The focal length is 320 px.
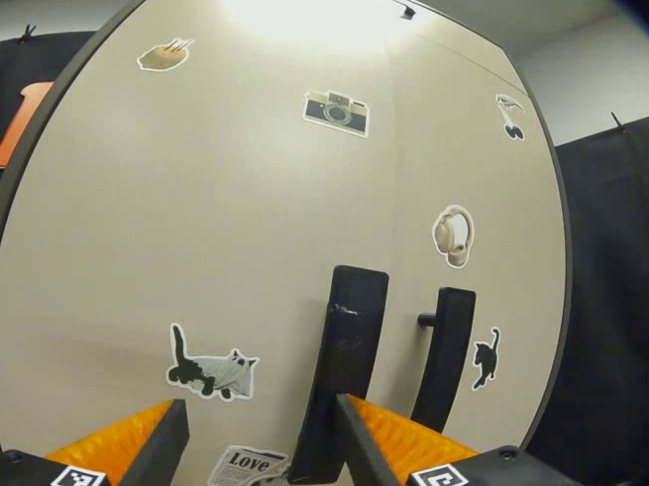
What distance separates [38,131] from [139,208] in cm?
10.6

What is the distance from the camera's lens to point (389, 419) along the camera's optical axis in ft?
0.386

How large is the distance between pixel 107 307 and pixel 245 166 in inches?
4.73

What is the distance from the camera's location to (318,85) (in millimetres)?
210

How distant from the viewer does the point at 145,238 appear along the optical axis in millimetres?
150

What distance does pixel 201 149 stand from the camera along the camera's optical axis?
0.559 ft

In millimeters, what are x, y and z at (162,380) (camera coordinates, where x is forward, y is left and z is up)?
(138, 83, -84)

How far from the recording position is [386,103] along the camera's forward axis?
22.7 centimetres

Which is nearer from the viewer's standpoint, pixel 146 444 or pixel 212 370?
pixel 146 444

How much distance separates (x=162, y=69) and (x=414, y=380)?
0.301 m

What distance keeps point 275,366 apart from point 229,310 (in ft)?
0.146

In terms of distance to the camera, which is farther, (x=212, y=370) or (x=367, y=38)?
(x=367, y=38)

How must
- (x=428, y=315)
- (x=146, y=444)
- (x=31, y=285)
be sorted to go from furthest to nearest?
(x=428, y=315), (x=31, y=285), (x=146, y=444)

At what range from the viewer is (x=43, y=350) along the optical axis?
0.114 metres

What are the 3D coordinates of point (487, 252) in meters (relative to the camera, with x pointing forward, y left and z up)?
(0.228, -0.131, -0.007)

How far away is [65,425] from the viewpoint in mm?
108

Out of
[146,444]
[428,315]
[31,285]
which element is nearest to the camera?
[146,444]

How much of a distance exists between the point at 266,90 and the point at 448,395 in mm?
249

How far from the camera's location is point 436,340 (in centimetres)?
16.2

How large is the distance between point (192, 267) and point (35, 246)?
0.098 m

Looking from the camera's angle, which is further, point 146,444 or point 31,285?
point 31,285

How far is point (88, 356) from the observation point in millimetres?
125

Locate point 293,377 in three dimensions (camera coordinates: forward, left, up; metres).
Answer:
(0.163, 0.015, -0.086)
